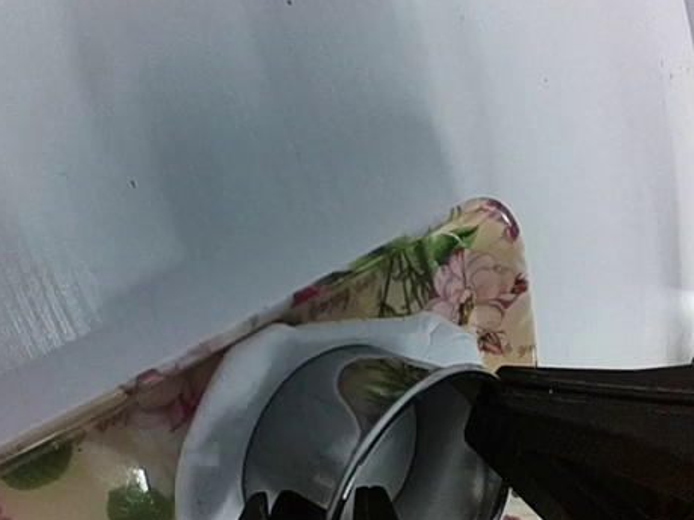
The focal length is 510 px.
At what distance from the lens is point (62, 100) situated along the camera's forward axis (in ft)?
0.257

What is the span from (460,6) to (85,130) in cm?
12.0

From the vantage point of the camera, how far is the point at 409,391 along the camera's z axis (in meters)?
0.096

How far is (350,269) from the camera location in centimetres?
12.4

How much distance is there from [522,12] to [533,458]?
0.155 m

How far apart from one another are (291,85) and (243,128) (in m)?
0.016

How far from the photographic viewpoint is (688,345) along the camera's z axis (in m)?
0.410

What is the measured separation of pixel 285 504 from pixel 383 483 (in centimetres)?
4.1

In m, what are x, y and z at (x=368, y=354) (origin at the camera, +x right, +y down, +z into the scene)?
(0.005, 0.021, 0.112)

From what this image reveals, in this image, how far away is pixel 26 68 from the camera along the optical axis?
73 millimetres

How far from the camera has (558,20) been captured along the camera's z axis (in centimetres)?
19.2

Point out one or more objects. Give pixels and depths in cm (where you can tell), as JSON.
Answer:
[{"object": "ring cutter", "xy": [302, 433]}, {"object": "dough sheet", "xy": [219, 410], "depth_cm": 9.8}]

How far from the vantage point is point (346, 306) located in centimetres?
12.3

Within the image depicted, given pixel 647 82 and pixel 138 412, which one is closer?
pixel 138 412

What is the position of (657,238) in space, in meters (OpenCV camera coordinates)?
(0.204, -0.013, 0.296)

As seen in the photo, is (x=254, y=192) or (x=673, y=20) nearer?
(x=254, y=192)

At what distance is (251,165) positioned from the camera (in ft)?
0.345

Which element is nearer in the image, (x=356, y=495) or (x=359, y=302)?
(x=356, y=495)
